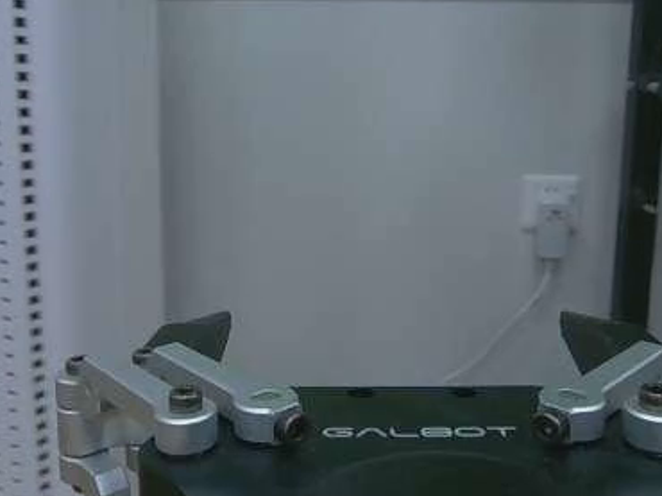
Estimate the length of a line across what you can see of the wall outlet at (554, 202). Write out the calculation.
Real size: about 8.2 cm
Edges: (521, 202), (577, 202)
Size in pixels = 577 - 521 = 56 px
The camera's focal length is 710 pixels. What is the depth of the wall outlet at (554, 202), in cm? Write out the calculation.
Depth = focal length * real size / size in pixels = 710 * 8.2 / 56 = 104.0 cm
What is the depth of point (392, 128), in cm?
106.6
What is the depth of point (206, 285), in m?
1.113
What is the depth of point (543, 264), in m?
1.090
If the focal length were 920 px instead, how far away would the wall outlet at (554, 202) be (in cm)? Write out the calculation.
Depth = focal length * real size / size in pixels = 920 * 8.2 / 56 = 134.7 cm
